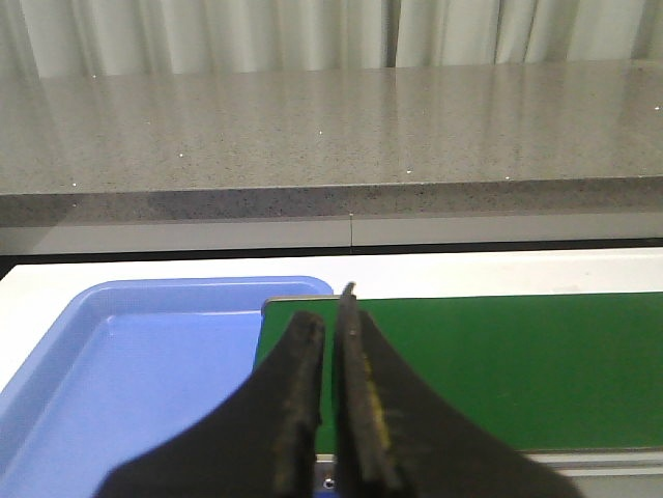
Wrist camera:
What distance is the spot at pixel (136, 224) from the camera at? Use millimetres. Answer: Approximately 608 millimeters.
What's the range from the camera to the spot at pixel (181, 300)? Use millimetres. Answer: Approximately 525 millimeters.
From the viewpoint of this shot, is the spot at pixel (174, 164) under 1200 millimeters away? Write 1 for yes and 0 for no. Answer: 1
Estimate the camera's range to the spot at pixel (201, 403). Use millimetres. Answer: Approximately 424 millimeters.
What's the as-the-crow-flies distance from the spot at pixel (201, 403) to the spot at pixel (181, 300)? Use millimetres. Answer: Approximately 131 millimeters.
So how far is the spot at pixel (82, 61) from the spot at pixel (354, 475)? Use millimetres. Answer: Approximately 1302 millimeters.
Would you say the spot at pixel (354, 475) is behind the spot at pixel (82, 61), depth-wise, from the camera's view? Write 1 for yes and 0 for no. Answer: 0
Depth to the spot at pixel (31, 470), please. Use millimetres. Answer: Approximately 374 millimeters.
